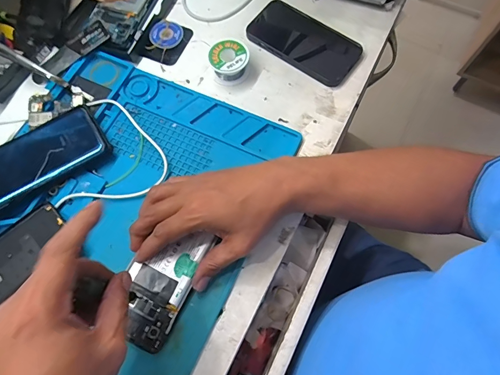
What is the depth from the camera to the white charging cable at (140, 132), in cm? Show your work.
Edges: (118, 102), (56, 208)
Actual span parallel to the image plane ≈ 14.6 cm
Apparent span = √((118 − 56)² + (208 − 102)²) = 123 px
Focal length ≈ 350 px
Distance = focal length × actual span ÷ apparent span = 350 × 14.6 ÷ 123 = 41.5 cm
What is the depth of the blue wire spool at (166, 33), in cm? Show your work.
Edges: (148, 35), (183, 35)
Actual span parallel to the image plane ≈ 4.9 cm
Apparent span = 183 − 148 = 35 px
Distance = focal length × actual span ÷ apparent span = 350 × 4.9 ÷ 35 = 49.0 cm
